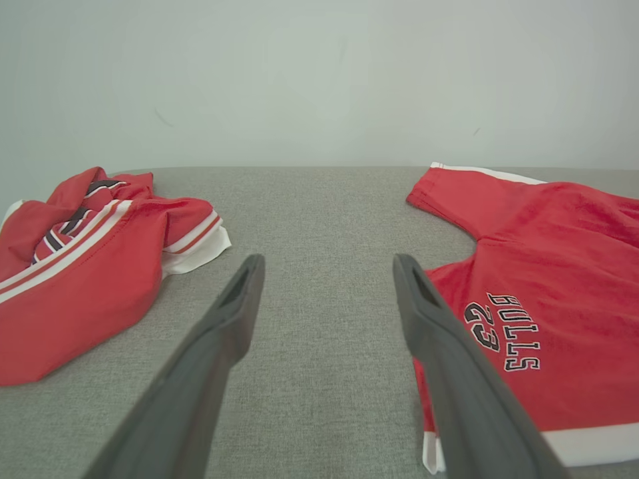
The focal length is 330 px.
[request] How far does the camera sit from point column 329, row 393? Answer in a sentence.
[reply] The range from the camera to point column 329, row 393 is 20.4 cm.
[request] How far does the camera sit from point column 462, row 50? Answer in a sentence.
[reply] The range from the camera to point column 462, row 50 is 49.2 cm.
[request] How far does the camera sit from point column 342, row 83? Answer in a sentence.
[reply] The range from the camera to point column 342, row 83 is 51.7 cm.
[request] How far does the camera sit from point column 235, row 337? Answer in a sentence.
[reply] The range from the camera to point column 235, row 337 is 8.0 cm.
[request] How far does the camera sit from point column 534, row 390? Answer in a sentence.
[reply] The range from the camera to point column 534, row 390 is 20.4 cm.
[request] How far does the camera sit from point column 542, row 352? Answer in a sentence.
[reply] The range from the camera to point column 542, row 352 is 21.9 cm.
